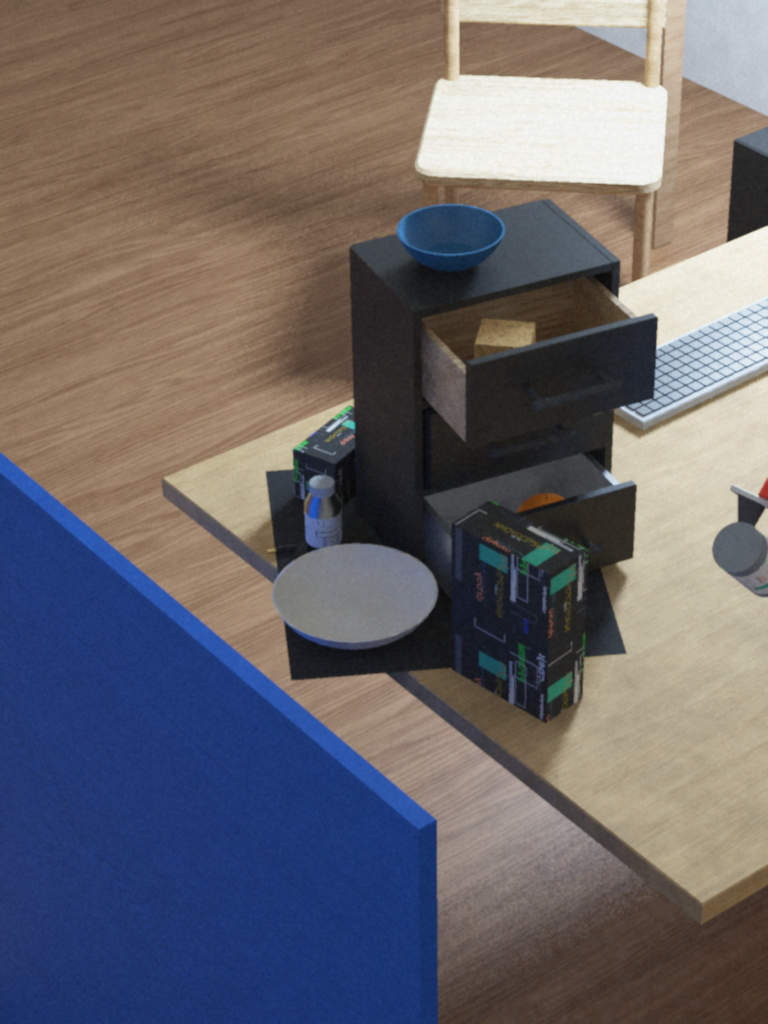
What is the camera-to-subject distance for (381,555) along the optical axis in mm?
2925

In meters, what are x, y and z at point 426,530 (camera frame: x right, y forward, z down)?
(0.050, 2.906, 0.022)

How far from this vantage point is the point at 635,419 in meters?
3.21

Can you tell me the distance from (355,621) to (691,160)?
2.78m

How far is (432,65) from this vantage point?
5.83 metres

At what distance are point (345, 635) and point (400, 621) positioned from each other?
0.07 meters

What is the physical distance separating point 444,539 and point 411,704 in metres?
1.03

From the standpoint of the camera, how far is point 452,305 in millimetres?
2743

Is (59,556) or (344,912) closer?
(344,912)

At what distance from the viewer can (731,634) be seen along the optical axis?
2.84 metres

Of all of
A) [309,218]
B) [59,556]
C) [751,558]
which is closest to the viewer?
[751,558]

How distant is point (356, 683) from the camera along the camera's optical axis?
12.798 ft

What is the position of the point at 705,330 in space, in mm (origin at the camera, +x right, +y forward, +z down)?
(443, 3379, -250)

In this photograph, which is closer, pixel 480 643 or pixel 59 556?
pixel 59 556

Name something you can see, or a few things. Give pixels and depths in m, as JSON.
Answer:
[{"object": "bowl", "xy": [354, 595], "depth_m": 2.909}]

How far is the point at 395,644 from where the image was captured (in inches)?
111.65

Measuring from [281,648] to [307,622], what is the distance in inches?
44.22

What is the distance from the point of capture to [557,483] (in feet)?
10.08
